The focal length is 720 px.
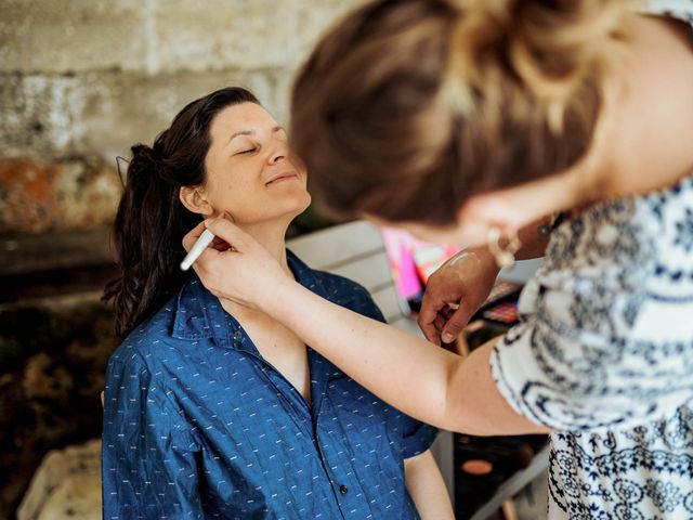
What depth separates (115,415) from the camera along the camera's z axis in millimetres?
1301

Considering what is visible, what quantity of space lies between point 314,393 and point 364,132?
33.3 inches

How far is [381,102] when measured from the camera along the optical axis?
2.29 ft

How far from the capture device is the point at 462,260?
1383mm

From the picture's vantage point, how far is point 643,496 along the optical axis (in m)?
1.07

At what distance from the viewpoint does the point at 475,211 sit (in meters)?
0.78

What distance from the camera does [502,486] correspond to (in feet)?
6.73

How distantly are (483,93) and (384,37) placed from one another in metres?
0.11

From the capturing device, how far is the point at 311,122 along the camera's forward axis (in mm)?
751

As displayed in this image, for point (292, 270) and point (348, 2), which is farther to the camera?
point (348, 2)

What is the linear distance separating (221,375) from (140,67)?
162cm

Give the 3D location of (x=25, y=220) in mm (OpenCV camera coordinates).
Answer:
(-1102, -136, 2469)

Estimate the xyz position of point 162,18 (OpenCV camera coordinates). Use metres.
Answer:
(-0.66, -0.87, 2.59)

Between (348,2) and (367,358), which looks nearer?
(367,358)

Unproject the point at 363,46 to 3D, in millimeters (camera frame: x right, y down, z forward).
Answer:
(16, -210, 707)

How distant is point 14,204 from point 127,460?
1.46 m

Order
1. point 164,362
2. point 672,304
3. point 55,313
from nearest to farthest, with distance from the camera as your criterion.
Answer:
point 672,304, point 164,362, point 55,313

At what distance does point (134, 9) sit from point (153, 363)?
5.48 feet

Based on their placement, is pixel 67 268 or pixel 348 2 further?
pixel 348 2

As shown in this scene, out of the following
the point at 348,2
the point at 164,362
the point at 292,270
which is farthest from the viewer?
the point at 348,2

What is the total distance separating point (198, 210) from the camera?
5.14 ft

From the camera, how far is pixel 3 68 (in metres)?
2.39

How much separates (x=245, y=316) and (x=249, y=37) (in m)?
1.63
